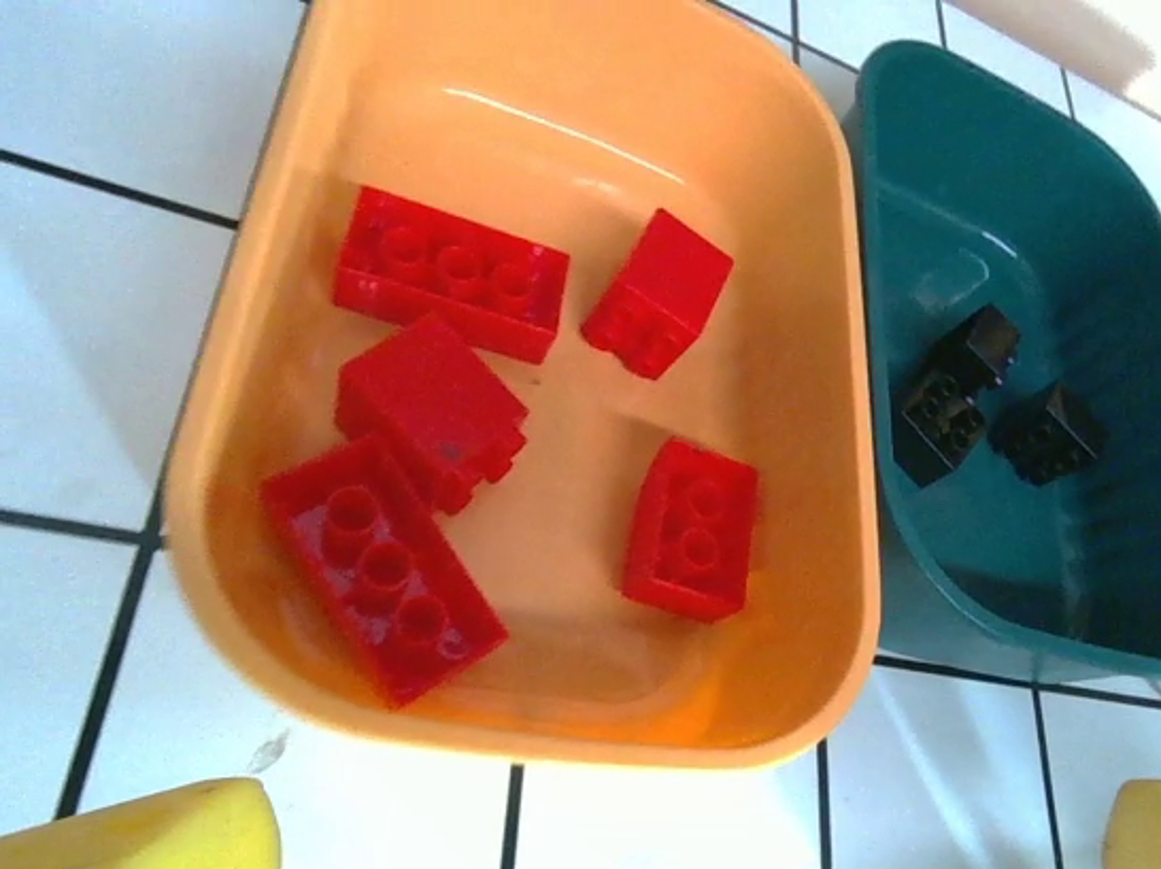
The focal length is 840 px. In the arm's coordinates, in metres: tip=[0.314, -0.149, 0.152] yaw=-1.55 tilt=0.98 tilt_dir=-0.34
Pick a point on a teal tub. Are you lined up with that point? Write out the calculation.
Teal tub: at (1102, 572)
Going straight down, the gripper lands at: (421, 862)
Error right in the image: about 0.252 m
Error up in the image: about 0.112 m
Image right, in the arm's axes = (cos(yaw), sin(yaw)) = (cos(-1.55), sin(-1.55)) = (0.021, -1.000)
Image up, in the arm's axes = (-sin(yaw), cos(yaw)) = (1.000, 0.021)
Move = error right * image right + error up * image up = 0.252 * (0.021, -1.000) + 0.112 * (1.000, 0.021) = (0.117, -0.250) m
New position = tip + move = (0.314, -0.149) + (0.117, -0.250) = (0.431, -0.399) m
Length of the move = sqrt(0.117^2 + (-0.250)^2) = 0.276 m
Lined up (within 0.02 m)? 0.276 >= 0.02, so no
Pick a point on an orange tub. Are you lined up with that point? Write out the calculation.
Orange tub: at (541, 117)
Going straight down, the gripper lands at: (421, 862)
Error right in the image: about 0.008 m
Error up in the image: about 0.247 m
Image right, in the arm's axes = (cos(yaw), sin(yaw)) = (cos(-1.55), sin(-1.55)) = (0.021, -1.000)
Image up, in the arm's axes = (-sin(yaw), cos(yaw)) = (1.000, 0.021)
Move = error right * image right + error up * image up = 0.008 * (0.021, -1.000) + 0.247 * (1.000, 0.021) = (0.247, -0.003) m
New position = tip + move = (0.314, -0.149) + (0.247, -0.003) = (0.561, -0.152) m
Length of the move = sqrt(0.247^2 + (-0.003)^2) = 0.247 m
Lined up (within 0.02 m)? 0.247 >= 0.02, so no
